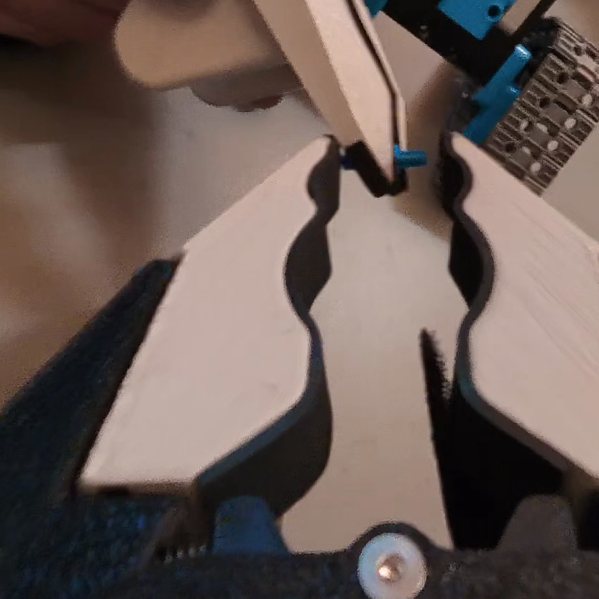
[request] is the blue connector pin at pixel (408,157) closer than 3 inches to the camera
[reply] no
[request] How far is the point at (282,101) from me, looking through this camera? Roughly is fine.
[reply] approximately 10 inches
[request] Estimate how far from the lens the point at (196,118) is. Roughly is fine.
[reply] approximately 9 inches
